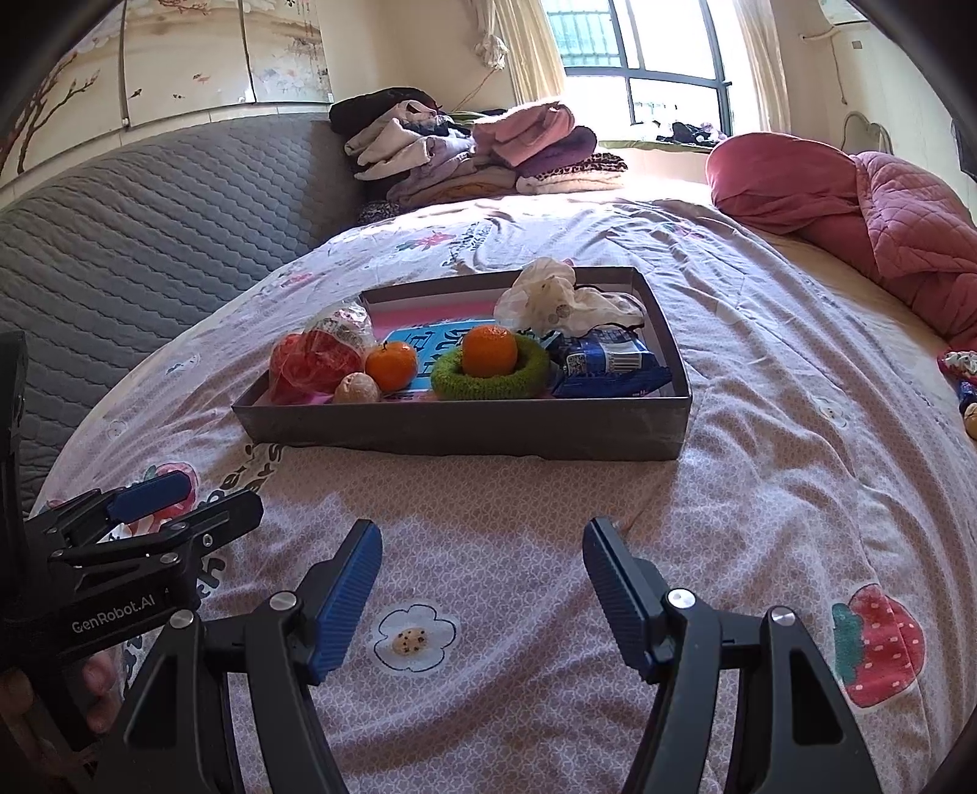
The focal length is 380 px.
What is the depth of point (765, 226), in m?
0.53
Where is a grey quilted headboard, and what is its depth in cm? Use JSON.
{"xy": [221, 233], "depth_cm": 69.5}
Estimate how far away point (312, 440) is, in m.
0.23
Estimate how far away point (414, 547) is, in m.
0.16
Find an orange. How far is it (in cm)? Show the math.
Pixel: (490, 351)
Edge pixels: (462, 352), (518, 350)
Size in pixels = √((518 − 462)² + (352 − 350)²) = 56 px
Real size ≈ 3.5 cm
Depth = focal length × real size / size in pixels = 380 × 3.5 / 56 = 23.8 cm
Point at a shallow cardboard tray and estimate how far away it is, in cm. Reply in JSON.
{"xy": [612, 428], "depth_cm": 17.3}
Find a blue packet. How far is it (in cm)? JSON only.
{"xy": [609, 362], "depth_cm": 19.4}
